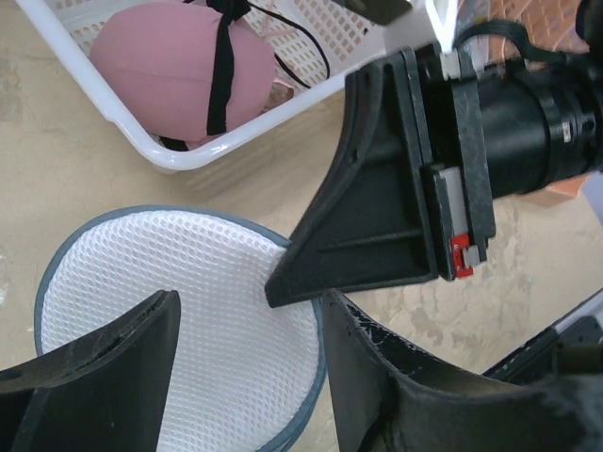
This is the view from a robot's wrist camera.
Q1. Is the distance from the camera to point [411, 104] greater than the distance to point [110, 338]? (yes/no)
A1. yes

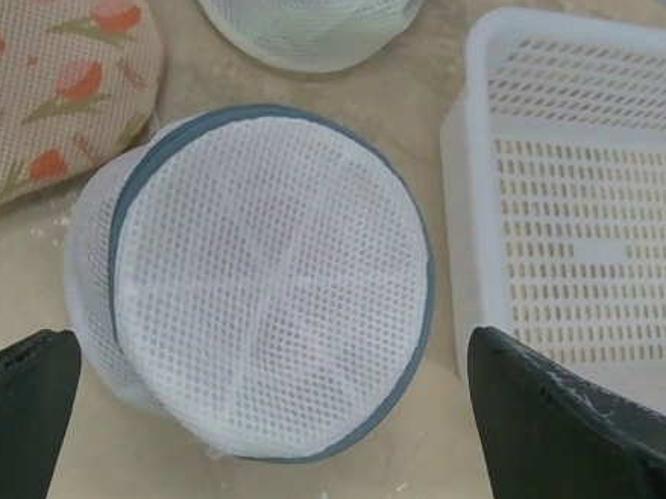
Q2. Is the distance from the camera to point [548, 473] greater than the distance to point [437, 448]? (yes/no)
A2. no

